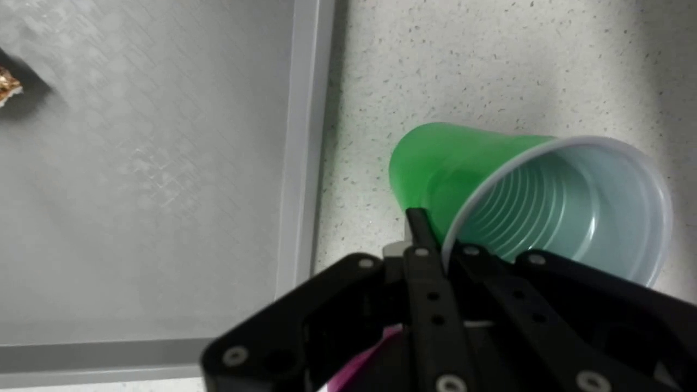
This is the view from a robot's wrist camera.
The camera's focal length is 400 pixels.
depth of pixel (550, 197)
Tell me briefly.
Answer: About 19.2cm.
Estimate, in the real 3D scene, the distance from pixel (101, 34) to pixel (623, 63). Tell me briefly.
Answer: Close to 32.9cm.
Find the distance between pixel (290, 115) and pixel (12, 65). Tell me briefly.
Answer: Around 14.2cm, point to point.
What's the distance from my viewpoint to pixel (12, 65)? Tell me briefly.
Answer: It's 20.2cm away.
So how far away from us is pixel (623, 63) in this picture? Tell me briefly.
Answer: I'd say 27.9cm.
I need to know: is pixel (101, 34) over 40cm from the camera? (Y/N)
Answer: N
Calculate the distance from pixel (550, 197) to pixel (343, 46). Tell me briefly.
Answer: It's about 14.2cm.
